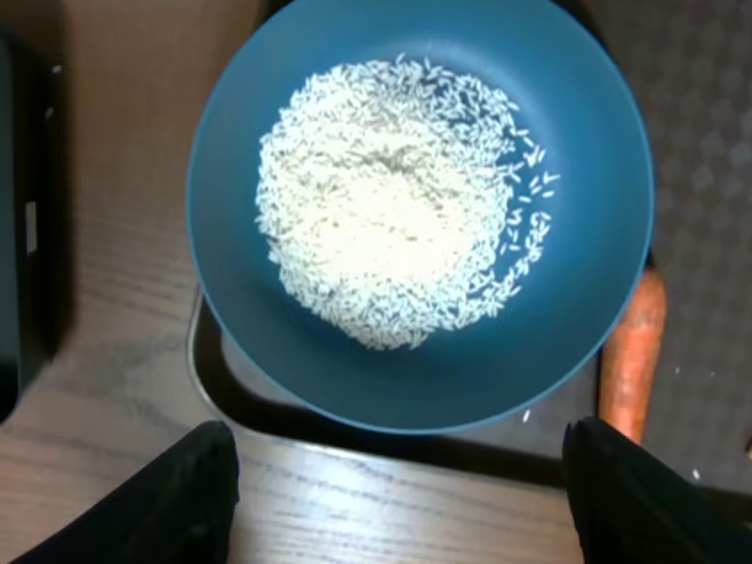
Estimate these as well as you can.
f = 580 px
Placing a thin print of this photo face down on a lightbox and looking down through the paper, which side would the carrot near (637, 335) appear on: left or right? Answer: left
Would a person facing the camera need to reach to their left to get the carrot near (637, 335)? Answer: yes
